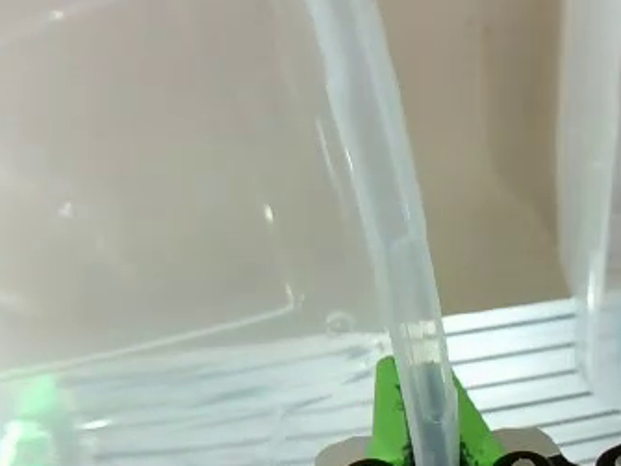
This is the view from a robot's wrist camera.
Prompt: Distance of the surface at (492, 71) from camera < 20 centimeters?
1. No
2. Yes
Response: 1

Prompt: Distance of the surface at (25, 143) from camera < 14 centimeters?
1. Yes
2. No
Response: 2

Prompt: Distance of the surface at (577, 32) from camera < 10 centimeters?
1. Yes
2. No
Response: 2

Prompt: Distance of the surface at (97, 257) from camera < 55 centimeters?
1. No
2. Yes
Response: 2

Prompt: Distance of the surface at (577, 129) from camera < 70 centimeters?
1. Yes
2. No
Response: 1

